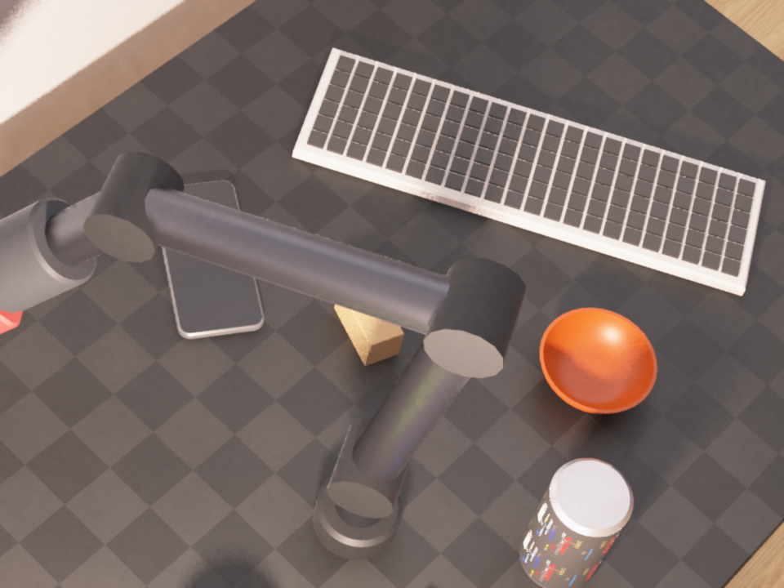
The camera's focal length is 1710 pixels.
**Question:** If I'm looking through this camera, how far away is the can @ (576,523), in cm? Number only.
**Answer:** 130

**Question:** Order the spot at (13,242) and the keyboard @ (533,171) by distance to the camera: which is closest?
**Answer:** spot at (13,242)

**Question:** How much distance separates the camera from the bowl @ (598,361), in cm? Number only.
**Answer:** 152

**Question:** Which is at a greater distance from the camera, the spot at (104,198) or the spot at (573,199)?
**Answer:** spot at (573,199)

